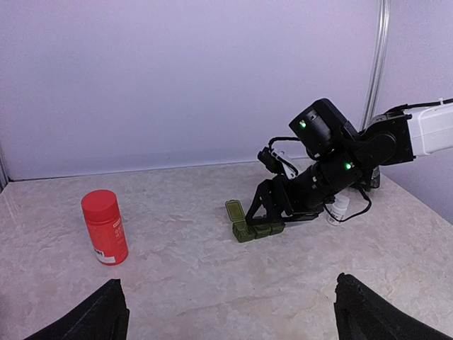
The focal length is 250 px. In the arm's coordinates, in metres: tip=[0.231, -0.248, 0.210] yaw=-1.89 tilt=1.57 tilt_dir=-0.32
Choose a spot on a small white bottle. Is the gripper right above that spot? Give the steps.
Small white bottle: at (338, 209)
Going straight down, the gripper lands: below the image
Error right in the image ≈ 0.235 m
Error up in the image ≈ 0.309 m
Image right, in the arm's axes = (cos(yaw), sin(yaw)) = (cos(-1.89), sin(-1.89)) = (-0.314, -0.949)
Image up, in the arm's axes = (-sin(yaw), cos(yaw)) = (0.949, -0.314)
Move = error right × image right + error up × image up = 0.235 × (-0.314, -0.949) + 0.309 × (0.949, -0.314) = (0.219, -0.320) m
New position = tip + move = (0.231, -0.248) + (0.219, -0.320) = (0.450, -0.568) m
Length of the move = √(0.219² + (-0.320)²) = 0.388 m
Lined up (within 0.02 m)? 0.388 ≥ 0.02, so no
